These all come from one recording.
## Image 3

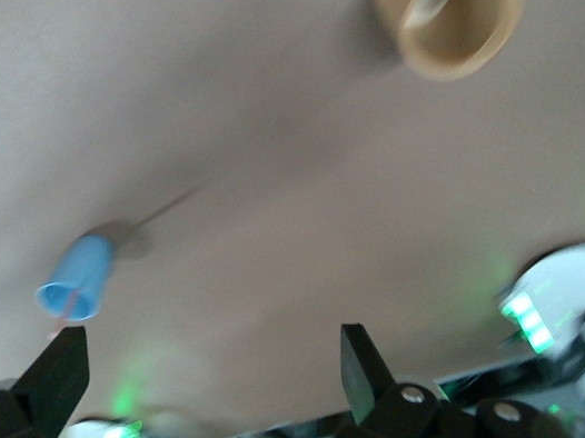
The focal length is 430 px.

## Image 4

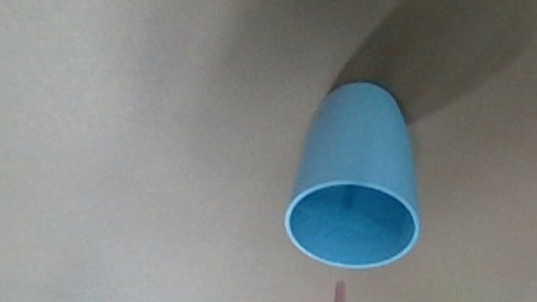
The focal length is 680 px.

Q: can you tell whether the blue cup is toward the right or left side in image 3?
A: Left.
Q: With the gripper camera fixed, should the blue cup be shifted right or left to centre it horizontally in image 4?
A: Left.
